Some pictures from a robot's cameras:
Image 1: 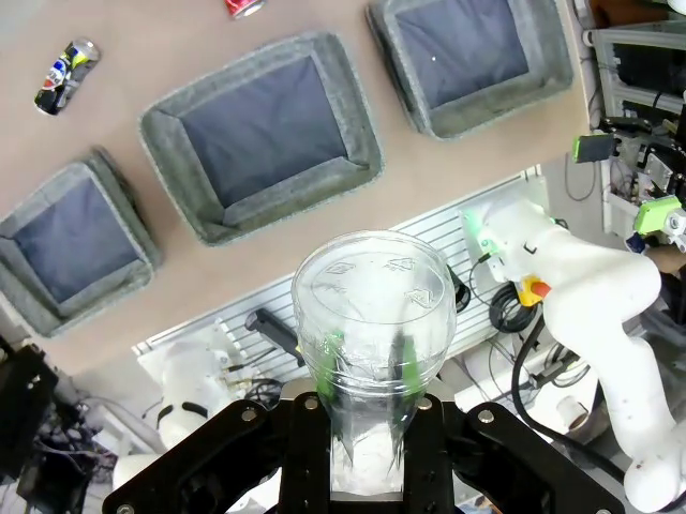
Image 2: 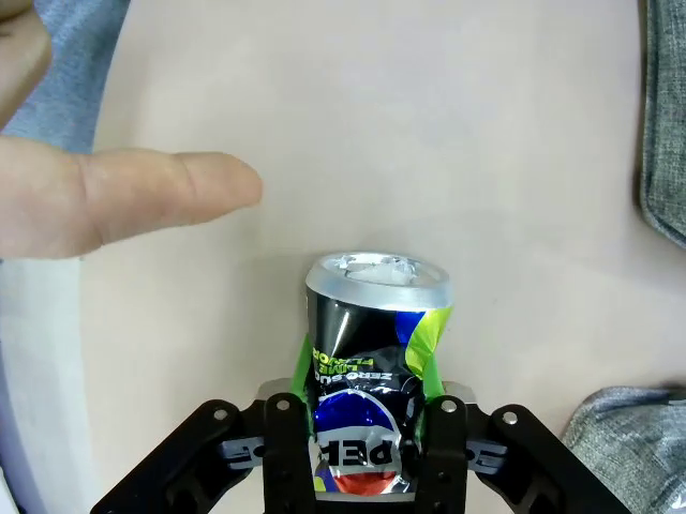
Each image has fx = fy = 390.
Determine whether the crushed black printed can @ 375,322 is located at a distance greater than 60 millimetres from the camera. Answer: yes
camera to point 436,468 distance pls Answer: approx. 88 millimetres
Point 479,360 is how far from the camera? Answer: approx. 164 millimetres
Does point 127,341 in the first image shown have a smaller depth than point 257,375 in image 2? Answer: no
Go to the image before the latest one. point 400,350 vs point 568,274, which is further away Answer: point 568,274
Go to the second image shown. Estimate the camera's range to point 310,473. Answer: approx. 87 millimetres
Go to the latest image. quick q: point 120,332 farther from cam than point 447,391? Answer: yes
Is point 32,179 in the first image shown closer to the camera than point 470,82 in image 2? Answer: no
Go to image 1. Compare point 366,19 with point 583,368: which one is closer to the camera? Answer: point 366,19
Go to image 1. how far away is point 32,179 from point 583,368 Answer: approx. 1488 millimetres
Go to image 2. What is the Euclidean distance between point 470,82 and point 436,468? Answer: approx. 138 millimetres
